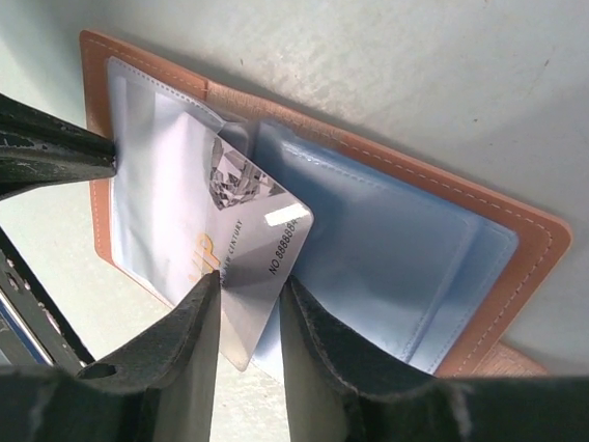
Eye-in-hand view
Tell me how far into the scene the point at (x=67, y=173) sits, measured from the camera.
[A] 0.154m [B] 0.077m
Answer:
[A]
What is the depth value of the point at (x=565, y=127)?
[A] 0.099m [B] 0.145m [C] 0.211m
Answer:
[A]
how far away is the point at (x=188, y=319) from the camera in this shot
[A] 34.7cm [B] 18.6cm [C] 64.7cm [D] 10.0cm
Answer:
[D]
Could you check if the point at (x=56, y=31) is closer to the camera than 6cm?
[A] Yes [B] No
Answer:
[B]
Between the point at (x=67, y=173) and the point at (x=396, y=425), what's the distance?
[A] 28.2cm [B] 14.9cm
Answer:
[B]
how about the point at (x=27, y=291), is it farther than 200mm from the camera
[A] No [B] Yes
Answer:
[B]
